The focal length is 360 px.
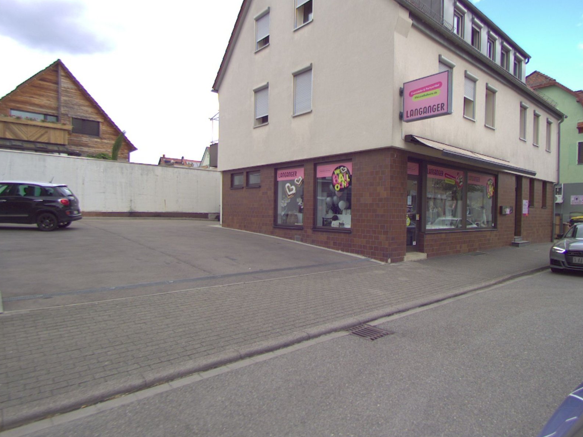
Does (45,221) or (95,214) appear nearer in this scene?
(45,221)

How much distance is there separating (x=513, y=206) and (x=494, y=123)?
394 centimetres

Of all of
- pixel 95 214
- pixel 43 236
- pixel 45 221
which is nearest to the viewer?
pixel 43 236

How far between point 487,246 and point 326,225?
270 inches

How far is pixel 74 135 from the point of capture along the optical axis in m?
26.5

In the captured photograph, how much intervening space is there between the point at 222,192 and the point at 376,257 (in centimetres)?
893

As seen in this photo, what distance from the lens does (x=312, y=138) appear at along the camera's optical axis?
12.1 m

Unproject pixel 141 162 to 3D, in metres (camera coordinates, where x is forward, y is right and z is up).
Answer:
(20.76, -8.60, 3.07)

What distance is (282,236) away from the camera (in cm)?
1365

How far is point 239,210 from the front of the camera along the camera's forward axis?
15844 millimetres

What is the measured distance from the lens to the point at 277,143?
1358 centimetres

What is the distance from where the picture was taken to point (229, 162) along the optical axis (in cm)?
1611

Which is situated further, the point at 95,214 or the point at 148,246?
the point at 95,214

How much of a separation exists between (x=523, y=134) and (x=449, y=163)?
718 centimetres

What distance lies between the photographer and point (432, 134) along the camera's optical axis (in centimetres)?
1109

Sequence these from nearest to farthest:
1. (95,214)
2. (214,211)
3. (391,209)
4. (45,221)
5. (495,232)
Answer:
(391,209) → (45,221) → (495,232) → (95,214) → (214,211)

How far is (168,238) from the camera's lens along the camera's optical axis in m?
11.8

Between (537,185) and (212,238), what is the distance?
15.9 m

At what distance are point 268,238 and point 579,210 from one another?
27.0 m

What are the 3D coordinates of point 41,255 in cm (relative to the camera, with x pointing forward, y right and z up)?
(829, -572, -81)

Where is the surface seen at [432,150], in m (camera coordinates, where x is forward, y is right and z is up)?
(11.10, 4.31, 2.02)

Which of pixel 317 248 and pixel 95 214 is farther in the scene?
pixel 95 214

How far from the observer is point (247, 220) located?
50.4ft
